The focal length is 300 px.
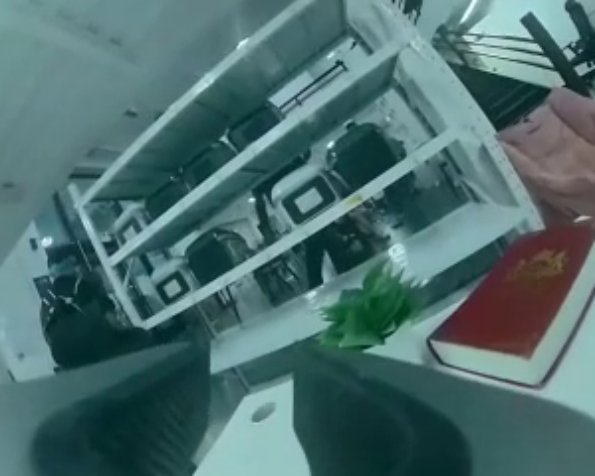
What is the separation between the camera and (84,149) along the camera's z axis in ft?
7.79

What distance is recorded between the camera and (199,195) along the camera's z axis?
131.8 centimetres

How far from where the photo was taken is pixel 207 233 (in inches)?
60.97

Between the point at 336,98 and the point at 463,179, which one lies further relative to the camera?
the point at 463,179

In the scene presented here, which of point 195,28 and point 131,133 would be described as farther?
point 131,133

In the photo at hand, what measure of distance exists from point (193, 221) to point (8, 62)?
1633 mm

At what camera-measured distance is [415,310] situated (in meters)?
0.38

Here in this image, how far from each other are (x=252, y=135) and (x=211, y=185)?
311 mm

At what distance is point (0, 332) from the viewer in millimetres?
2583

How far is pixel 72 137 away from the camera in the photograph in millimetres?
2207

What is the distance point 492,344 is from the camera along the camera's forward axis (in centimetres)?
30.7

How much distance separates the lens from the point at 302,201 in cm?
136.7

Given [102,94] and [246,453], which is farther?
[102,94]

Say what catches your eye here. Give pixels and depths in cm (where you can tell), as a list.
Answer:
- book [528,298]
- plant [371,310]: 38.7 cm

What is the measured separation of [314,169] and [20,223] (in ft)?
11.67

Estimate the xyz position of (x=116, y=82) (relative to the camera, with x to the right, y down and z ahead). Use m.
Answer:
(-1.488, -1.282, 1.980)

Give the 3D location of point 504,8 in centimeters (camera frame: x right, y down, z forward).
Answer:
(364.3, -363.5, 372.5)

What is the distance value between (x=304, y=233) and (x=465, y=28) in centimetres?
591.5
